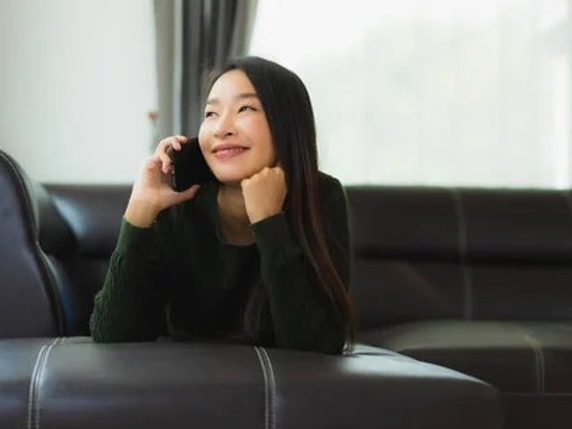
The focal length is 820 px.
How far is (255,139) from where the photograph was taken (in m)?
1.45

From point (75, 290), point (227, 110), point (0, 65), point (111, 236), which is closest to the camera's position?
point (227, 110)

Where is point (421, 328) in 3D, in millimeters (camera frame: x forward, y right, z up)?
(2047, 335, -283)

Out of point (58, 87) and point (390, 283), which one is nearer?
point (390, 283)

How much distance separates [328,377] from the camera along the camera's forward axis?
113 centimetres

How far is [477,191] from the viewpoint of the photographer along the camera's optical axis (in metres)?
2.44

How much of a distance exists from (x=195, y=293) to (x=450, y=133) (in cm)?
176

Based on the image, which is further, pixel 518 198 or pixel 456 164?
pixel 456 164

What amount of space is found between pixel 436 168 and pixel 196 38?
3.25ft

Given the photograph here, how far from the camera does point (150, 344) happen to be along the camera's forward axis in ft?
4.33

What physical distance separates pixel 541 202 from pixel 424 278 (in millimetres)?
430

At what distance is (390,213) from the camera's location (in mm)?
2352

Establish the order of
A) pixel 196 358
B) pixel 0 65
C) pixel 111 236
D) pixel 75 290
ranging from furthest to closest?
pixel 0 65 → pixel 111 236 → pixel 75 290 → pixel 196 358

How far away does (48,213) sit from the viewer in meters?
1.81

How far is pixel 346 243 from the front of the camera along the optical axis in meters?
1.52

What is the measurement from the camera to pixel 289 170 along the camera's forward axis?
1.46 m

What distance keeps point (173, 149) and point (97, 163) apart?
1464 millimetres

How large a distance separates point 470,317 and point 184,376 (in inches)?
51.9

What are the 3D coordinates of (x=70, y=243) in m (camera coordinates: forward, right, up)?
(2.08, -0.55, -0.07)

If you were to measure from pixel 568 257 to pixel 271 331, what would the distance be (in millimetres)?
1214

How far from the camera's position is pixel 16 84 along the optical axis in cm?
290

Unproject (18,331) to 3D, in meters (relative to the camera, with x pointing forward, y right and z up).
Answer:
(1.54, -0.50, -0.22)

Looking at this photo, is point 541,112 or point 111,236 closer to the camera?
point 111,236
